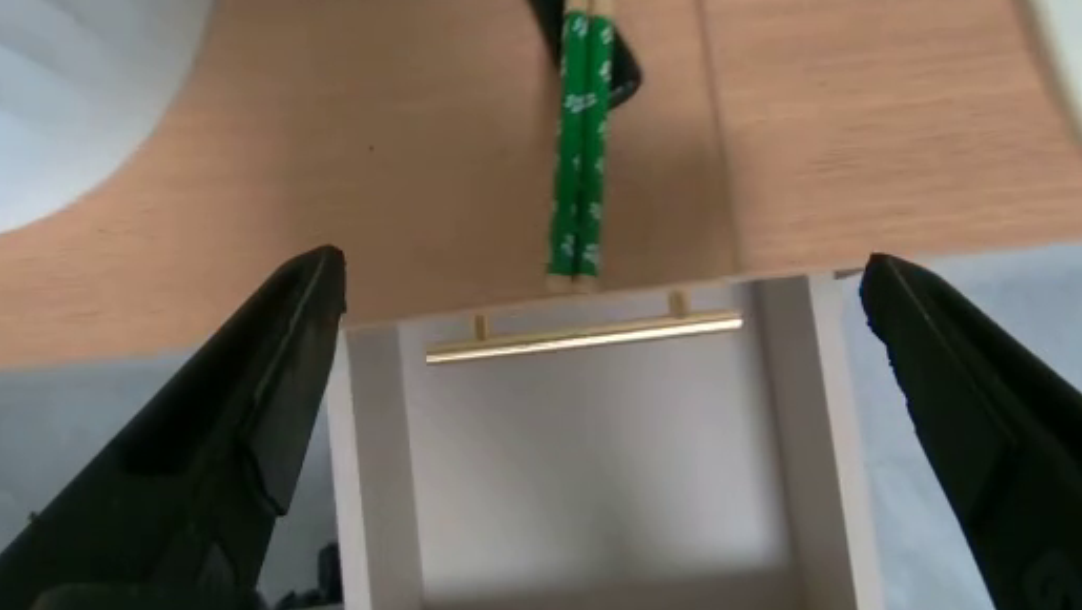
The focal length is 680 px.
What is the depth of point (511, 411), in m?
0.617
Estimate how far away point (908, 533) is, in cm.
91.6
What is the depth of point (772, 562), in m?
0.597
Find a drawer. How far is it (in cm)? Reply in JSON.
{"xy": [606, 497], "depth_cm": 61.0}
